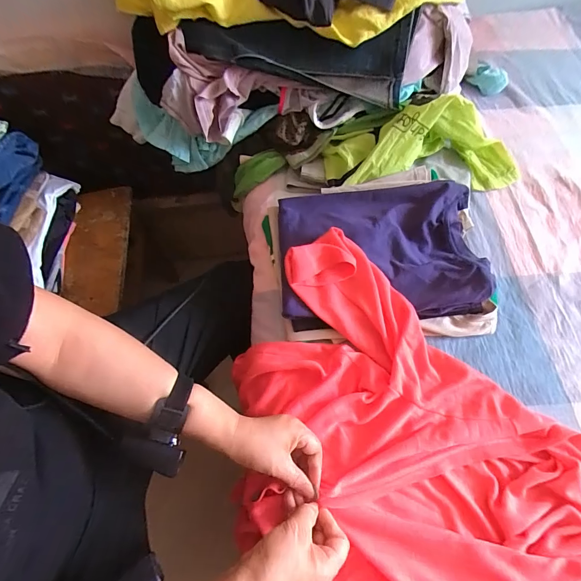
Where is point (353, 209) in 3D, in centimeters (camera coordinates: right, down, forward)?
(10.6, -13.5, 58.5)

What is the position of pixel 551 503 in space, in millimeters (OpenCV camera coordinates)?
(311, 254, 416)

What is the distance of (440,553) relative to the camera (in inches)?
15.14

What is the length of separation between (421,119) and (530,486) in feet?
1.828

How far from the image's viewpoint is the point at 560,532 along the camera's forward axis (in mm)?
396

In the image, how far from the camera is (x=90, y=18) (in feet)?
2.027

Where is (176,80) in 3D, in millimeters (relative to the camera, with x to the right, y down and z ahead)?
(-199, -366, 607)

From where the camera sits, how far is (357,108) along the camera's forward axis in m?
0.647

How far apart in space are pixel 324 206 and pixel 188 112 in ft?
1.030

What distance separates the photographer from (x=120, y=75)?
0.664 metres

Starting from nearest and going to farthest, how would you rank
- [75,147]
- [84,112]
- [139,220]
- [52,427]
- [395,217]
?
[52,427], [395,217], [84,112], [75,147], [139,220]

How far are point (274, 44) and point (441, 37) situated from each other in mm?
300

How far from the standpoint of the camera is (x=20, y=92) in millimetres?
709

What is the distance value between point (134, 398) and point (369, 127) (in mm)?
595

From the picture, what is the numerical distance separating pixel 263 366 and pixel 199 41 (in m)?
0.542

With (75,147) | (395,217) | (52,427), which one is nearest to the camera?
(52,427)

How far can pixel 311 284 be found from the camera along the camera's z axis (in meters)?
0.526

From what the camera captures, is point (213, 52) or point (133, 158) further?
point (133, 158)

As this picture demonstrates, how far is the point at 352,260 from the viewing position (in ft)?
1.678

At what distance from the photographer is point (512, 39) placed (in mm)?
851

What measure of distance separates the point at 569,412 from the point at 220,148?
2.419ft

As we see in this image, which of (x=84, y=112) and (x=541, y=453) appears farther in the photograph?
(x=84, y=112)

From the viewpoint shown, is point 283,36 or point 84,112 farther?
point 84,112
